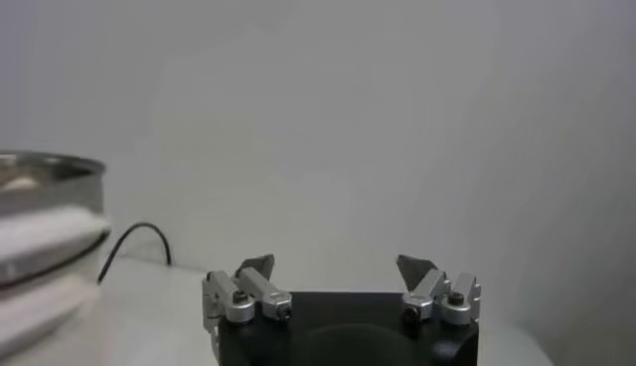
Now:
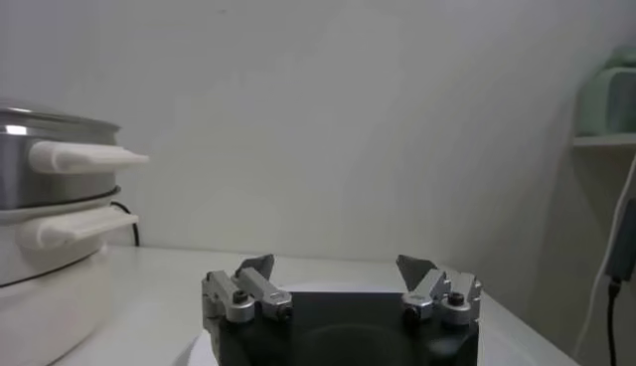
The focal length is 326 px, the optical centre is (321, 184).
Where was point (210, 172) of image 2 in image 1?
[239, 194]
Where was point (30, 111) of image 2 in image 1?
out of view
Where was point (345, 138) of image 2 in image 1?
[392, 160]
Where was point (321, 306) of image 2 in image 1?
on the gripper
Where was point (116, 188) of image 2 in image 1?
[94, 244]
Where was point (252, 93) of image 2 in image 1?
[284, 107]
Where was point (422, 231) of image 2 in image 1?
[489, 278]
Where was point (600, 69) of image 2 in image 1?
out of view
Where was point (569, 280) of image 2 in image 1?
out of view
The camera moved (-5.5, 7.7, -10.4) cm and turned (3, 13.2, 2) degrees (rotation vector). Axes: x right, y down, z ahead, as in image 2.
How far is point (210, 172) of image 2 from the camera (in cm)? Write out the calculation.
Same point in image 1: (239, 194)
Lens distortion: small
Without the rotation = (239, 194) rotated by (-3, -13.2, -2) degrees = (153, 217)
Shift in x = 153 - 210 = -57 px
Pixels from centre = 153 - 321 = -168 px
Depth = (focal length * move right - pixels from centre * move ahead) / shift = (326 * (-5.5) - (-168) * (-10.4)) / (-57) = (-1793 - 1747.2) / (-57) = -3540.2 / (-57) = 62.1 cm
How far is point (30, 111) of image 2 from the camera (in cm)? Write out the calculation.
Same point in image 1: out of view, so can't triangulate
Estimated depth: about 24.2 cm
